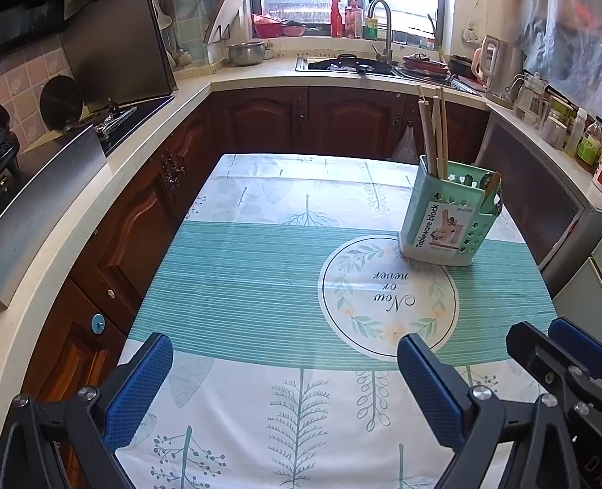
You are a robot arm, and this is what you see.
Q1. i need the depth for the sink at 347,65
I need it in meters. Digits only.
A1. 1.205

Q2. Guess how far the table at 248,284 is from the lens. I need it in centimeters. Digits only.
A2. 39.7

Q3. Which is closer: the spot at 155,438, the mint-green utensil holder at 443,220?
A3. spot at 155,438

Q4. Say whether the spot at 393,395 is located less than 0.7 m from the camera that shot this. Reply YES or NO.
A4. YES.

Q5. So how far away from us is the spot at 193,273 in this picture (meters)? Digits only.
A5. 0.408

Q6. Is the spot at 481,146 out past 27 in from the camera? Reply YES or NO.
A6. YES.

